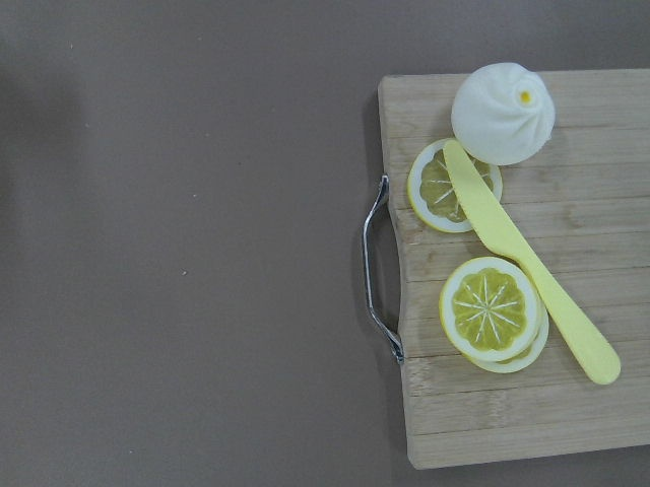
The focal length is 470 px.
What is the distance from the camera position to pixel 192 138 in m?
0.29

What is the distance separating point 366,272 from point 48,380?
19.5 cm

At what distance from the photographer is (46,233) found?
27.8 centimetres

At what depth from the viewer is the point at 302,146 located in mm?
296

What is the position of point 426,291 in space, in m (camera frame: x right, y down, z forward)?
(0.059, 0.027, 0.279)

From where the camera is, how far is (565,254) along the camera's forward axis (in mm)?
294

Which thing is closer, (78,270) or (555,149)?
(78,270)

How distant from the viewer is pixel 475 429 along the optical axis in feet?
0.89

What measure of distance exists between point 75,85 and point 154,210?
0.09m

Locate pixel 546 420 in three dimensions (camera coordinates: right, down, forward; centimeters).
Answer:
(13.0, 10.2, 27.6)

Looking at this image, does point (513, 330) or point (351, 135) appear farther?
point (351, 135)

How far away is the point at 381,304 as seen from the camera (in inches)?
11.41

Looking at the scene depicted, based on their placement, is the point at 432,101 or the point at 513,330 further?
the point at 432,101

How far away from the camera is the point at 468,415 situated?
0.27 m

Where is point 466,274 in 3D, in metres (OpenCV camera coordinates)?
(0.080, 0.016, 0.268)

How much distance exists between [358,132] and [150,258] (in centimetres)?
14.9

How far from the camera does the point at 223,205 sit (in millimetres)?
288

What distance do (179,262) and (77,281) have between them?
0.06 meters

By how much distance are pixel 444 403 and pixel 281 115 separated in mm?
199

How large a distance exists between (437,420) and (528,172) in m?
0.16

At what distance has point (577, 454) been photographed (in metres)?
0.29
